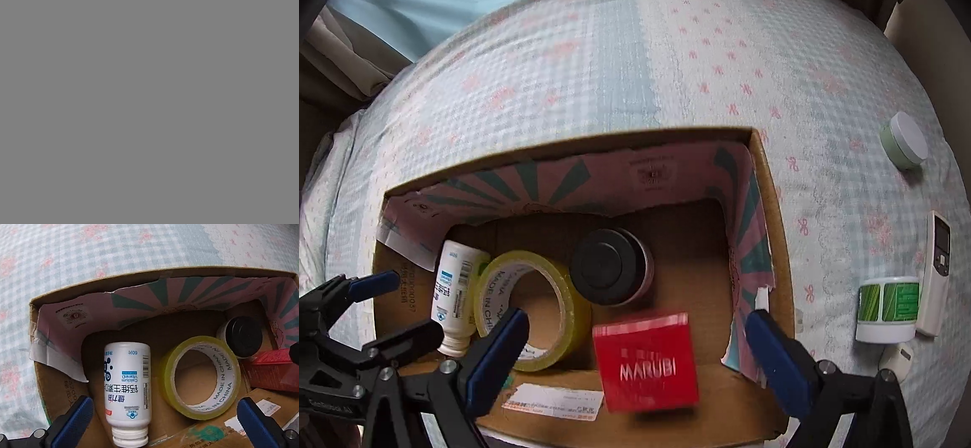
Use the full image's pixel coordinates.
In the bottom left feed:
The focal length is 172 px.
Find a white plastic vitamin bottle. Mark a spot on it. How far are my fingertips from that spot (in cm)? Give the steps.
Where the fingertips would meet: pixel (164, 398), depth ≈ 13.1 cm
White plastic vitamin bottle: pixel (128, 390), depth ≈ 14.4 cm
Forward = object depth - fingertip depth = 14.4 - 13.1 = 1.3 cm
Right of the fingertips ≈ -3.2 cm
Down from the fingertips ≈ -0.3 cm
Straight-line distance = sqrt(forward^2 + right^2 + down^2) = sqrt(1.3^2 + (-3.2)^2 + (-0.3)^2) = 3.5 cm
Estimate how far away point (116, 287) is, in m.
0.12
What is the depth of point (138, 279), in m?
0.12
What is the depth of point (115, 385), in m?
0.14
